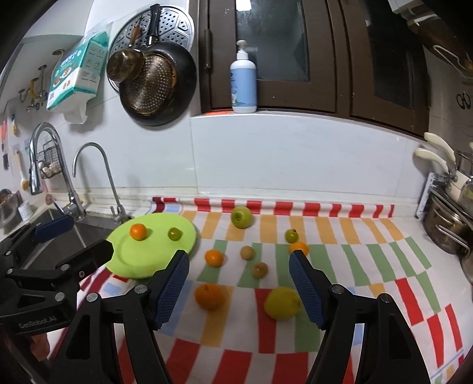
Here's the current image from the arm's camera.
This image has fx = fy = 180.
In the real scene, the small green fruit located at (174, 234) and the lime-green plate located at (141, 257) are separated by 0.088 m, point to point.
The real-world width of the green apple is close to 0.051 m.
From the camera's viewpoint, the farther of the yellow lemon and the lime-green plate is the lime-green plate.
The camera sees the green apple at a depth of 0.395 m.
